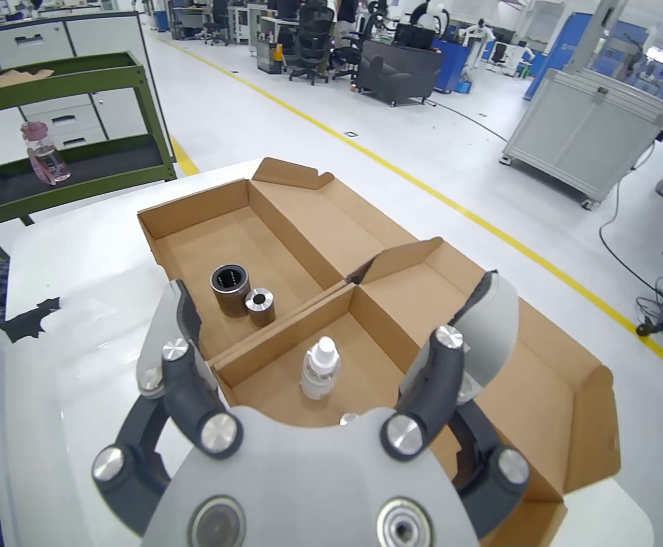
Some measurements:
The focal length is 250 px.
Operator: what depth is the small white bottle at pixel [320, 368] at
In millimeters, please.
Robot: 234mm.
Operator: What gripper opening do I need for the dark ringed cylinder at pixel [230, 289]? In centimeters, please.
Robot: 4.6cm.
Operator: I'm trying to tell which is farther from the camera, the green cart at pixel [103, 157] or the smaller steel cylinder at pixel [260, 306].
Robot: The green cart.
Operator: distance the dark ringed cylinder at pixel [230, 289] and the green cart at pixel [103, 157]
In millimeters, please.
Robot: 1119mm.
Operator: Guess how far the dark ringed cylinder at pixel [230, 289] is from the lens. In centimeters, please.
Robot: 32.8cm.
